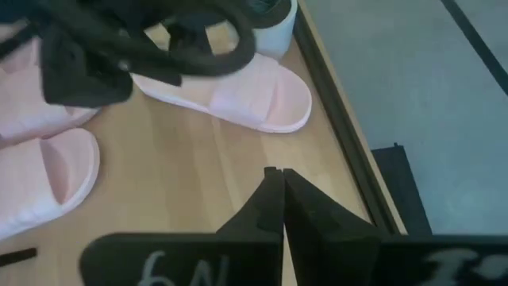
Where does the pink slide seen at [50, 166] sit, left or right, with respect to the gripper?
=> left
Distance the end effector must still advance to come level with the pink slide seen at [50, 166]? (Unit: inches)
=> 7.3
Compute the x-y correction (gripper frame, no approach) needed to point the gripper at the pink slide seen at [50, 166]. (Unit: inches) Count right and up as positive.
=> (-10.3, -3.3)
